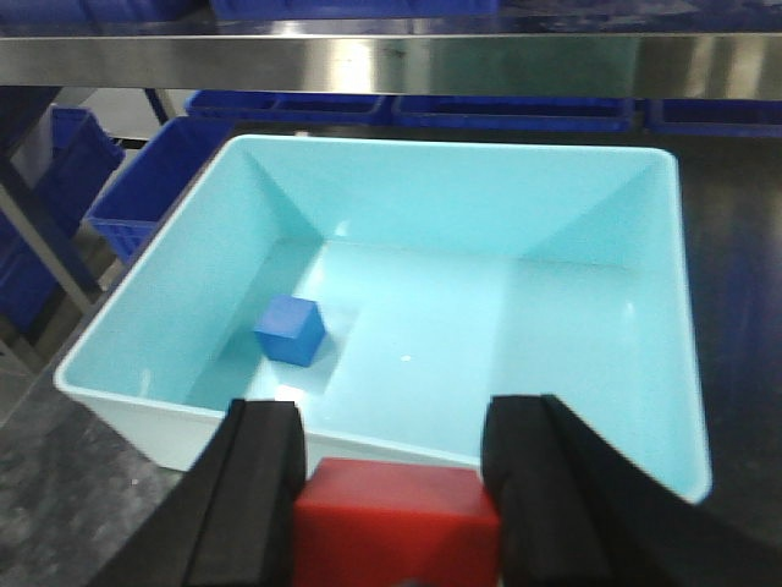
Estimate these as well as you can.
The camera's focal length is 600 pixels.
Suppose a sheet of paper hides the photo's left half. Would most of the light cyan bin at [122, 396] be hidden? yes
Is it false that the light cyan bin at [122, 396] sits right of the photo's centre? yes
